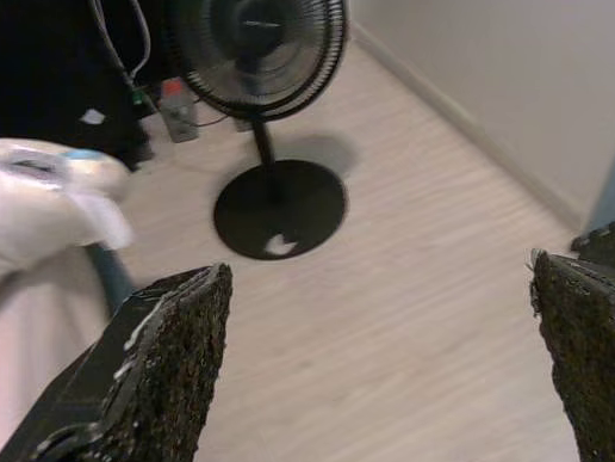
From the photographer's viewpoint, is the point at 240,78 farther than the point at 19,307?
Yes

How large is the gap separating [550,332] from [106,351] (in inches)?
3.20

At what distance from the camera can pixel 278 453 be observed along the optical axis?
0.81m

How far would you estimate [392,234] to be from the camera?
1035 millimetres

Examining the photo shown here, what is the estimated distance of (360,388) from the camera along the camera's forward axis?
0.84m

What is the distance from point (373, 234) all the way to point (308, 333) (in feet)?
0.87

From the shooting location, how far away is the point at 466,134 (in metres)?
1.19

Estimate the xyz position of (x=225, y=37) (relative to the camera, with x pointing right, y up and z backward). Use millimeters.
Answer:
(-134, 319, -803)

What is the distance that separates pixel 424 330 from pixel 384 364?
0.333 feet

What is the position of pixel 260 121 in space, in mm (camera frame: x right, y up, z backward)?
(-85, 202, -896)

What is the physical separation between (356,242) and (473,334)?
304 millimetres

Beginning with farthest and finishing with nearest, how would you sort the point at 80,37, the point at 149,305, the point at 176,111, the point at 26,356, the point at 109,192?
the point at 176,111, the point at 80,37, the point at 109,192, the point at 26,356, the point at 149,305

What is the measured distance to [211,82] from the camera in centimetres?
83.5

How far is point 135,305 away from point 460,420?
32.76 inches

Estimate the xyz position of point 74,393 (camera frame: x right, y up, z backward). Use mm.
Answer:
(-30, -21, -65)

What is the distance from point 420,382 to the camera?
2.752 ft

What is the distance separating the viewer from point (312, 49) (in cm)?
86.2

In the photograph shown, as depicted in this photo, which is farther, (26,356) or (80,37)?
(80,37)

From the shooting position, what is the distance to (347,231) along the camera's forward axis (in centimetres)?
105.6

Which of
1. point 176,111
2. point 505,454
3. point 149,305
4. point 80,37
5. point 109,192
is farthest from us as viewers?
point 176,111

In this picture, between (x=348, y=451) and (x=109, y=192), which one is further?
(x=348, y=451)

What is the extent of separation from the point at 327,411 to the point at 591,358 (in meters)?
0.81

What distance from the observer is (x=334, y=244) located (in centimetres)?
103.8
